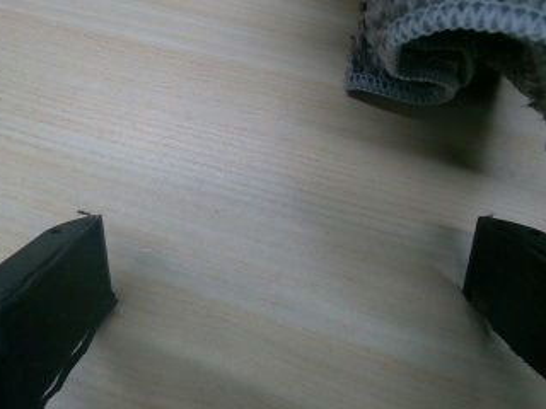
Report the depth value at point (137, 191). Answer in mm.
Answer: 109 mm.
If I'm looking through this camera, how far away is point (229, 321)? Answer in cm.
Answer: 9.5 cm.
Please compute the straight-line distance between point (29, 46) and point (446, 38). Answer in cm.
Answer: 14.0 cm.
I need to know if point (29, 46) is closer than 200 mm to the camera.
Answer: Yes.
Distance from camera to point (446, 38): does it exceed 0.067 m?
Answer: Yes.
